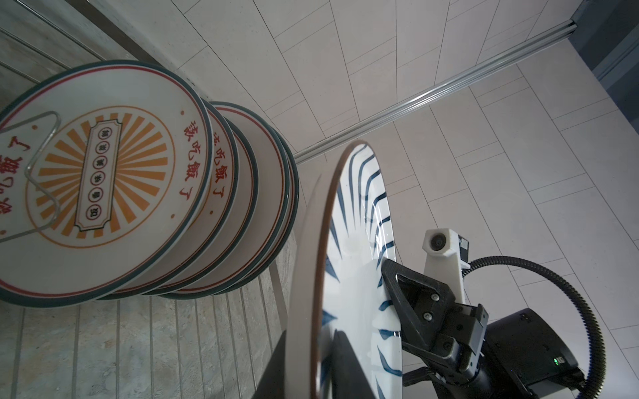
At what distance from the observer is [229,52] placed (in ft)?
1.566

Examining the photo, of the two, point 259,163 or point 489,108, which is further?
point 489,108

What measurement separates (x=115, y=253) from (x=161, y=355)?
0.536 ft

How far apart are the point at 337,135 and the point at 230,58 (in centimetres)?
42.4

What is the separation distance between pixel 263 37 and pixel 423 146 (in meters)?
0.561

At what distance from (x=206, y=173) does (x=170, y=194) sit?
3.0cm

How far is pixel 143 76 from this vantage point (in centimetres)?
18.1

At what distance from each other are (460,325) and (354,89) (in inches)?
24.11

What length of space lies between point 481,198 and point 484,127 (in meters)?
0.207

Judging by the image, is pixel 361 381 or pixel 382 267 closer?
pixel 361 381

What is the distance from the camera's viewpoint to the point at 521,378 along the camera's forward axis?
8.87 inches

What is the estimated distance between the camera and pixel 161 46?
1.415 ft

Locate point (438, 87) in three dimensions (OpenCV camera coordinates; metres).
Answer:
(0.408, -0.363, 0.706)

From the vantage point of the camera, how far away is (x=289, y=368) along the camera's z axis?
6.3 cm

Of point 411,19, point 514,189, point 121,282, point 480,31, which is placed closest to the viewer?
point 121,282

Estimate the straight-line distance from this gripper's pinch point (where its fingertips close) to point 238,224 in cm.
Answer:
12.2

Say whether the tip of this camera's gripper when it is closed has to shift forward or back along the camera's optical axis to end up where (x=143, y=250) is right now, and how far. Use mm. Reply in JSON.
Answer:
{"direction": "forward", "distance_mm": 47}

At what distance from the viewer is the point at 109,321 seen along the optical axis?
0.213 m

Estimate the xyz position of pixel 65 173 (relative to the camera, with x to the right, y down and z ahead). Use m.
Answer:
(-0.182, -0.026, 0.166)

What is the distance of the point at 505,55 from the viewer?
2.159ft

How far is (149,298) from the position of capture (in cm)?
25.2

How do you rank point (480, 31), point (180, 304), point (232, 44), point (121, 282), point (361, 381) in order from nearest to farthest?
point (361, 381), point (121, 282), point (180, 304), point (232, 44), point (480, 31)

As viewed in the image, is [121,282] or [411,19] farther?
[411,19]

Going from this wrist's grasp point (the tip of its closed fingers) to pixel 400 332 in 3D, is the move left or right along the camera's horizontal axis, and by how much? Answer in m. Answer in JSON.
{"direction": "right", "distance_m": 0.086}

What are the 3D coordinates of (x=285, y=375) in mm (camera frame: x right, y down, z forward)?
(-7, 45, 65)

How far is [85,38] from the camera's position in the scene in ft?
0.905

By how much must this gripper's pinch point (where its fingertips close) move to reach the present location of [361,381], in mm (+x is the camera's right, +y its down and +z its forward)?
(15, -4, -31)
